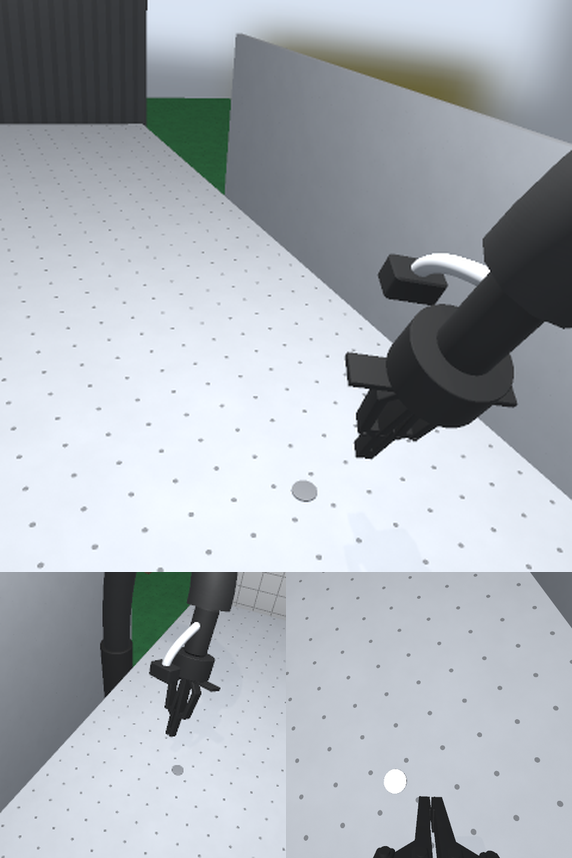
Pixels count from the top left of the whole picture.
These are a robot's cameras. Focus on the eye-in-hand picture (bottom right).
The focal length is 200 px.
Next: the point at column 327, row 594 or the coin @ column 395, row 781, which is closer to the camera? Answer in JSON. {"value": "coin @ column 395, row 781"}
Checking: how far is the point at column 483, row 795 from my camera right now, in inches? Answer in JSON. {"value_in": 7.4}
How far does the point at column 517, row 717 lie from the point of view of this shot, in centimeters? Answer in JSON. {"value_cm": 20.7}
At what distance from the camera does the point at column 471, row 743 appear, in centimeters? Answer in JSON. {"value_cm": 20.3}
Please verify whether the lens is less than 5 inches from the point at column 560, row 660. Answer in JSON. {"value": false}
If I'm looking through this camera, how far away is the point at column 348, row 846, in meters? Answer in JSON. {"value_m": 0.185}
